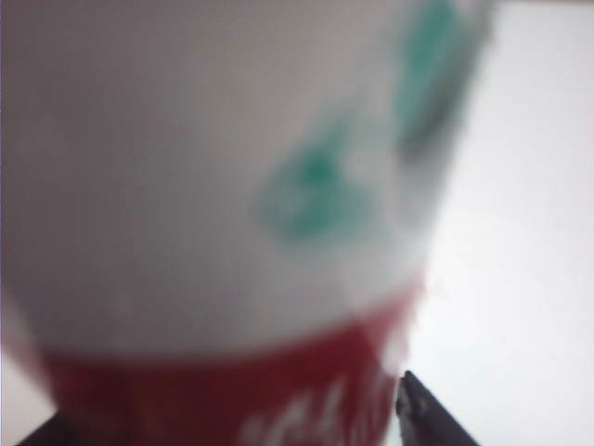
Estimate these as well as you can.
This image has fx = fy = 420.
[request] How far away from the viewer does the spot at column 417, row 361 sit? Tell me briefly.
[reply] The depth is 131 millimetres.
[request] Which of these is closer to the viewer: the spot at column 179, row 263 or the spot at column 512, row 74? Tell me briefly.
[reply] the spot at column 179, row 263
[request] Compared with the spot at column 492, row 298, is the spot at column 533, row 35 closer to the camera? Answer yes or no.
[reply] no
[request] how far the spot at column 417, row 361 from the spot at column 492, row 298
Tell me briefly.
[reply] Approximately 40 millimetres.
